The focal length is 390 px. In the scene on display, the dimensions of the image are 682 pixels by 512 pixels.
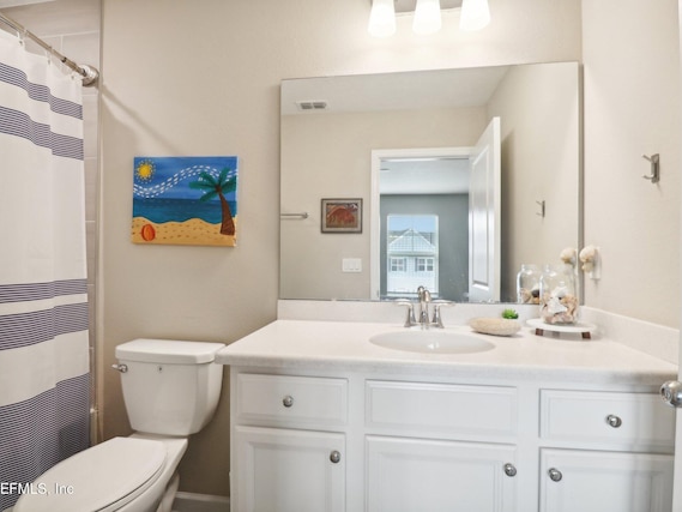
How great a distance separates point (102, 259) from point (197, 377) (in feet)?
2.63

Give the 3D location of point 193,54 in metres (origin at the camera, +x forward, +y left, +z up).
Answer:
(1.81, 0.69, 0.95)

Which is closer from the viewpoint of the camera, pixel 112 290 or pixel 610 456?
pixel 610 456

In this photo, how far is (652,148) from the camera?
1178mm

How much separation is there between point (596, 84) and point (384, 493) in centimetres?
160

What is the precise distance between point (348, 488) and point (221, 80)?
1.73 meters

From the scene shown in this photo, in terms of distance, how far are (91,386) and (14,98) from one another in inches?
51.5

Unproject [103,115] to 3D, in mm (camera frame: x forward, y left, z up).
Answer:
(1864, 1161, 686)

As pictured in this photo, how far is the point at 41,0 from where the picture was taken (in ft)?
6.22

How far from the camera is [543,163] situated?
1.62m

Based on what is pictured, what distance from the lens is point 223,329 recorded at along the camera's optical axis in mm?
1804

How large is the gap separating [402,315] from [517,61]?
116 centimetres

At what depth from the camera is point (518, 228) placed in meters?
1.62

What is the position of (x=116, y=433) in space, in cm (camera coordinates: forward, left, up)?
(187, 110, -87)

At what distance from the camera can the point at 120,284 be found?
1.86 meters

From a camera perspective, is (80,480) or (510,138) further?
(510,138)

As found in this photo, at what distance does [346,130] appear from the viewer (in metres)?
1.72

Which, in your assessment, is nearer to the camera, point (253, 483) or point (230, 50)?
point (253, 483)

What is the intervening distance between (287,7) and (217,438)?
199cm

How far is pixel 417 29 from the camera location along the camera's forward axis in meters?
1.63

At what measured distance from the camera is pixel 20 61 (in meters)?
1.37
